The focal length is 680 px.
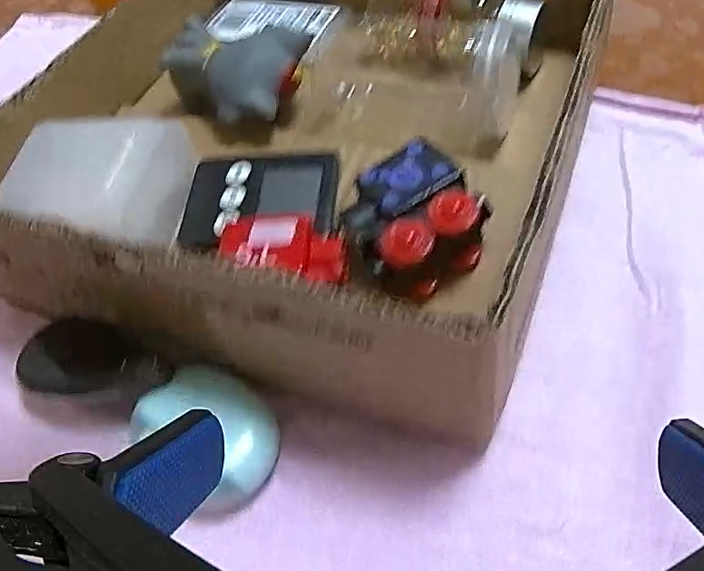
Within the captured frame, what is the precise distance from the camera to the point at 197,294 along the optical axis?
8.44 inches

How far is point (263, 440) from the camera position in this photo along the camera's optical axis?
23.3cm

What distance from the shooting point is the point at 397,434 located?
244mm

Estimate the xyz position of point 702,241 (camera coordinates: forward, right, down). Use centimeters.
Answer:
(27.4, 15.6, -1.9)

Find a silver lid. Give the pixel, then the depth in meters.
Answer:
(520, 14), 0.308 meters

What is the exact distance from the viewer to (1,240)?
0.249 m

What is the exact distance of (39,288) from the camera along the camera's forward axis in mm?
274

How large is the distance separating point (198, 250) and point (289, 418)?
0.083 m

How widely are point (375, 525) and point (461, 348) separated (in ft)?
0.272

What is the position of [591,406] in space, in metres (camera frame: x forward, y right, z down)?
(0.239, 0.089, 0.046)

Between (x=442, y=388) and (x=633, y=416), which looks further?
(x=633, y=416)

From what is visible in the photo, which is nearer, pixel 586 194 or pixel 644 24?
pixel 586 194

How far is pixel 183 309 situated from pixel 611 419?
0.159 m

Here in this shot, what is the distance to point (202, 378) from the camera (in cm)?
24.8

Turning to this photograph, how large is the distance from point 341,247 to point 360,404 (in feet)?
0.193

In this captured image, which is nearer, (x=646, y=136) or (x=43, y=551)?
(x=43, y=551)

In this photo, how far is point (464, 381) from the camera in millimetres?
195

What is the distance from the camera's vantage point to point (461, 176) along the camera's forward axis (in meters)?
0.255
